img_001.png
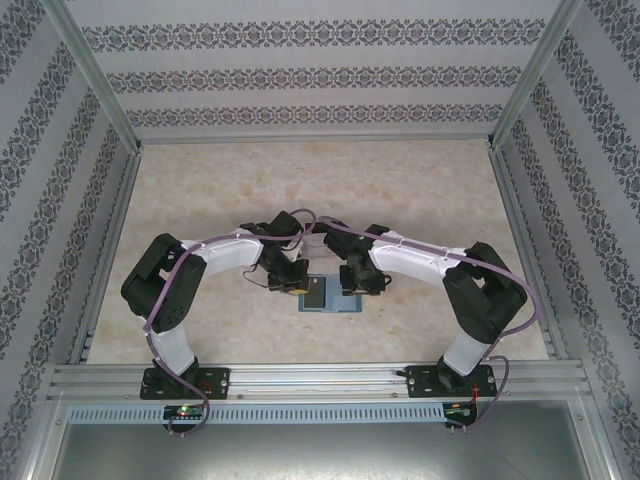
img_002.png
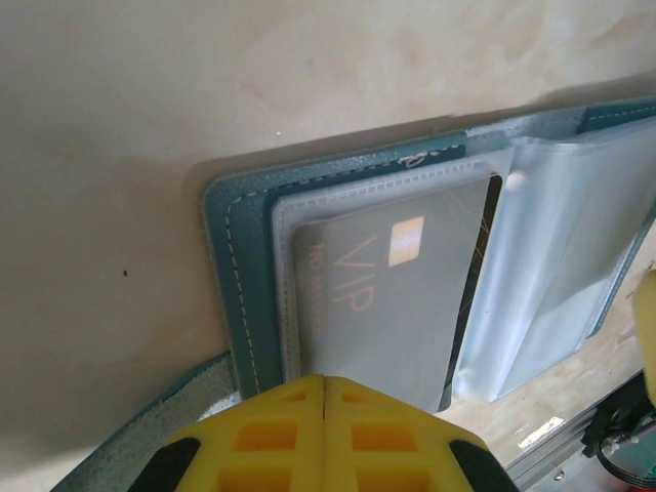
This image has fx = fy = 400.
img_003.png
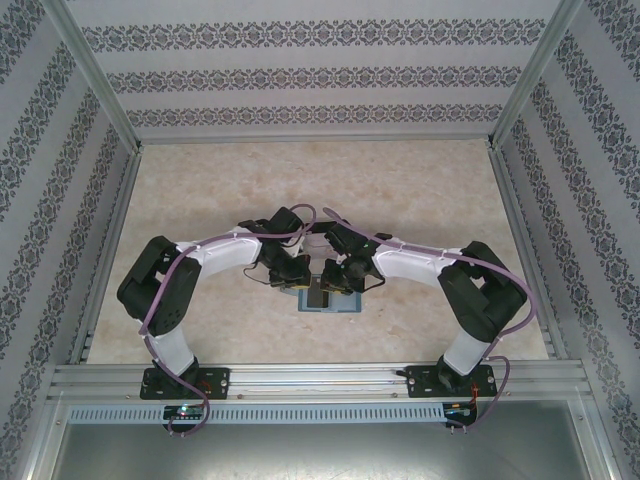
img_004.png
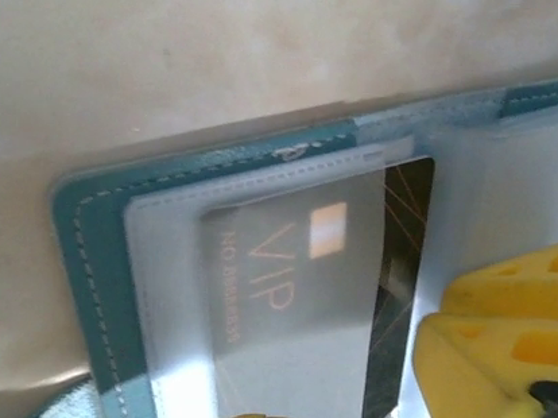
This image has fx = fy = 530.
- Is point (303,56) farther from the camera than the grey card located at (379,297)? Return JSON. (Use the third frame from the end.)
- {"value": false}
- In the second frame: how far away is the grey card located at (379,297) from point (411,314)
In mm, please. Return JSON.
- {"value_mm": 14}
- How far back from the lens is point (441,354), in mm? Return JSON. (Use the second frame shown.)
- {"value_mm": 122}
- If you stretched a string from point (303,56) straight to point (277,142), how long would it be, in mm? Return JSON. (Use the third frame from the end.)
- {"value_mm": 15}
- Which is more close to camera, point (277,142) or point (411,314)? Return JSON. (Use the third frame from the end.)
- {"value": "point (277,142)"}
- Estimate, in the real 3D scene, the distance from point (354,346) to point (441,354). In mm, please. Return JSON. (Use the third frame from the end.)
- {"value_mm": 38}
